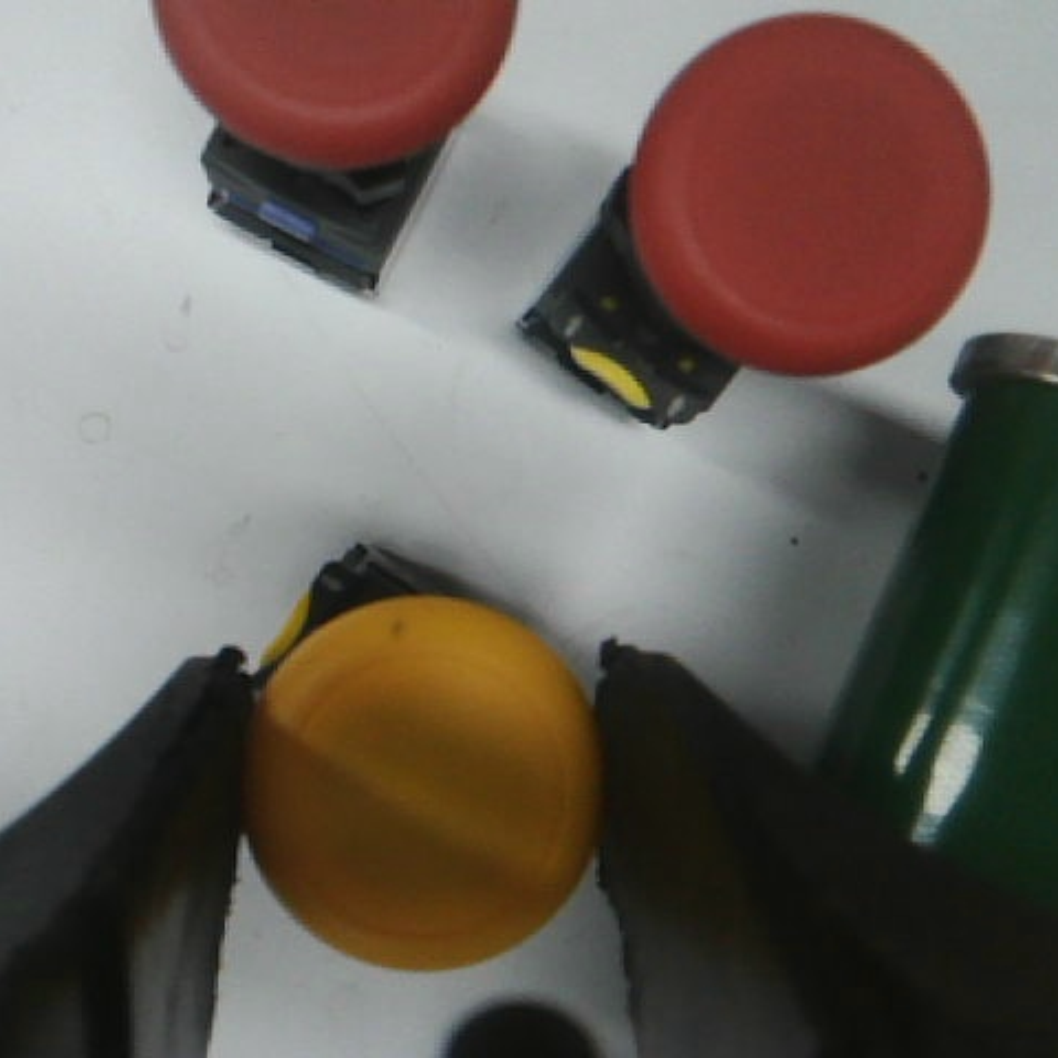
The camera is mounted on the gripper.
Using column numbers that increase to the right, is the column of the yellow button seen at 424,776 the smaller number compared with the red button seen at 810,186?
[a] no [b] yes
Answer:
[b] yes
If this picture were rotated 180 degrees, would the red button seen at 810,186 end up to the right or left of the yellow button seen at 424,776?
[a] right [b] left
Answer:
[b] left
